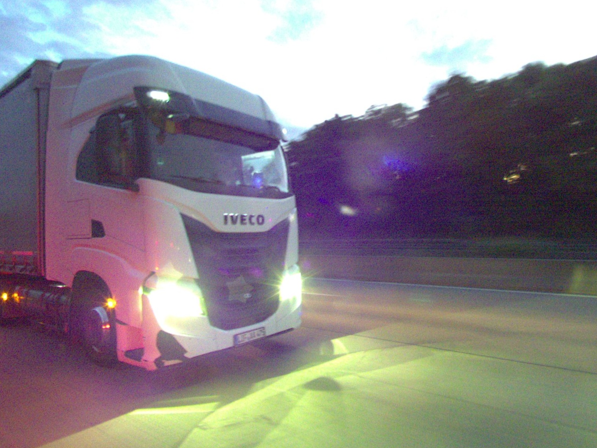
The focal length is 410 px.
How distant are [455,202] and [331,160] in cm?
1223

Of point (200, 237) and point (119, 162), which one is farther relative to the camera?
point (119, 162)

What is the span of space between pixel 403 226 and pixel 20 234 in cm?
3857

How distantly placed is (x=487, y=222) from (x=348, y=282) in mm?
26768

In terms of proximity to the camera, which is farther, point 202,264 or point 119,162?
point 119,162

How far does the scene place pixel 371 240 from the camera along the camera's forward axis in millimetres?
38036

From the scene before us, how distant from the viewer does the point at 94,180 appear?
554 centimetres

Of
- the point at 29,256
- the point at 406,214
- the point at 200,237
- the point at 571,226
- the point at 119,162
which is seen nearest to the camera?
the point at 29,256

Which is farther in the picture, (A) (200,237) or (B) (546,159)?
(B) (546,159)

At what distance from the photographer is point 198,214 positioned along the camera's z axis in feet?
22.7

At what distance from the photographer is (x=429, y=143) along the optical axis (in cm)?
3580

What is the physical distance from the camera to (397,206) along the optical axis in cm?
4116

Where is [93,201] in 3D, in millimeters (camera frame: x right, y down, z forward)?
(-2833, -308, 5491)

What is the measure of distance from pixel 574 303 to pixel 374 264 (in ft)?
20.8

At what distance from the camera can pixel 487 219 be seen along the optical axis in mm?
36352

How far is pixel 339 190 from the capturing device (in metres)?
50.0

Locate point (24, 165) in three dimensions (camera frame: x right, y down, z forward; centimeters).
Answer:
(-422, -88, 607)

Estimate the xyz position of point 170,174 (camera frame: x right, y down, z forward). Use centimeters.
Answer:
(-212, -79, 667)

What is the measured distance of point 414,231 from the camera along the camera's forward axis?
40.2m

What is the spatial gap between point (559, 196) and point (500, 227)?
4773 millimetres

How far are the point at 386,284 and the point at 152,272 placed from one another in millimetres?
8524

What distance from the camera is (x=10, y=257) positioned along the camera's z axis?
624cm

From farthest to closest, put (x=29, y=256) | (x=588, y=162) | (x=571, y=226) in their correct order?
1. (x=571, y=226)
2. (x=588, y=162)
3. (x=29, y=256)
